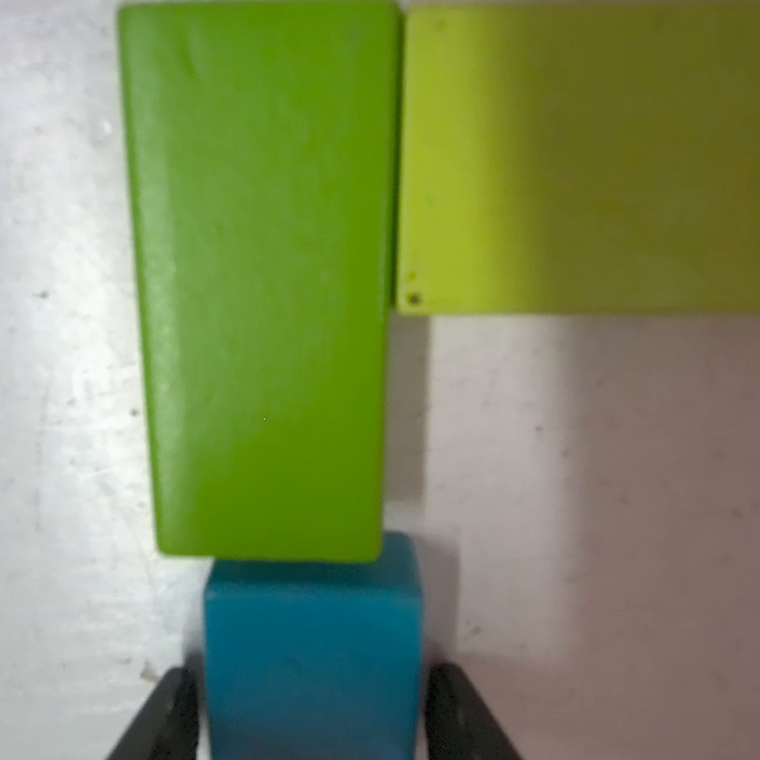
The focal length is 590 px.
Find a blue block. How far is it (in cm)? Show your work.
Pixel: (312, 613)
Endpoints: (206, 711), (419, 711)
Span in pixels = 419 - 206 = 213 px
Actual span ≈ 2.9 cm
Depth = focal length * actual span / span in pixels = 590 * 2.9 / 213 = 8.0 cm
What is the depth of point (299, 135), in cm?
6.4
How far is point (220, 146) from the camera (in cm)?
6.5
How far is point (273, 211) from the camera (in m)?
0.066
